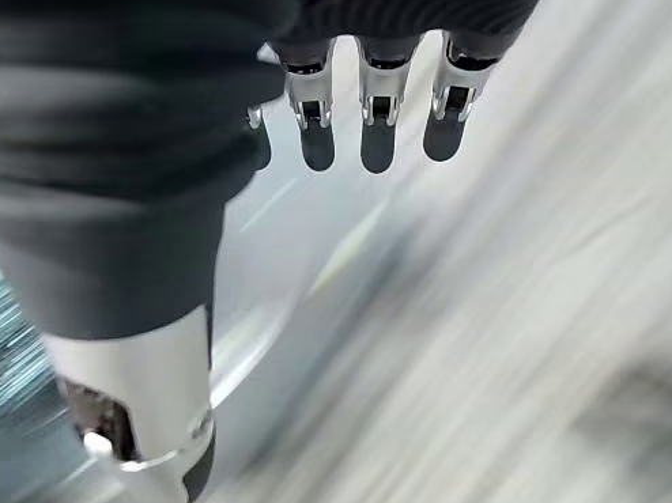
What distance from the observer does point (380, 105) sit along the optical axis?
0.154 m

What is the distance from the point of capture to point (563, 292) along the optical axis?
47.1cm

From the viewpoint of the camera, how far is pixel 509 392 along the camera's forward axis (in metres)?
0.472

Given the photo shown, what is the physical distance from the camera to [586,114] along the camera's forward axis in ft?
1.632

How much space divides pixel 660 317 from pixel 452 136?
38.7cm

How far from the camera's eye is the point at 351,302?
1.825ft

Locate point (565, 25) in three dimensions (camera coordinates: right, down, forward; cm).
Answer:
(27.7, -27.3, 52.7)

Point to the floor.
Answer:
(577, 366)

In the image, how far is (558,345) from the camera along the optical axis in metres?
0.461

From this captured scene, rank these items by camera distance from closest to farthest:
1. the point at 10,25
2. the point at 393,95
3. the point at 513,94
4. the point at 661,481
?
the point at 10,25
the point at 393,95
the point at 661,481
the point at 513,94

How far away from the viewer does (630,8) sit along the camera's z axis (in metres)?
0.496

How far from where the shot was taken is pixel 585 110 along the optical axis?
49.9 cm

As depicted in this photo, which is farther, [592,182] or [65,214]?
[592,182]

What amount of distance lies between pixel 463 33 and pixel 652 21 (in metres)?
0.551

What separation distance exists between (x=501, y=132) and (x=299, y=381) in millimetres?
410

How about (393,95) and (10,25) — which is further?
(393,95)

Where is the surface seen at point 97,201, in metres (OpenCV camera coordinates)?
(-0.025, -0.005, 0.045)

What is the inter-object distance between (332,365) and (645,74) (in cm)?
50.3
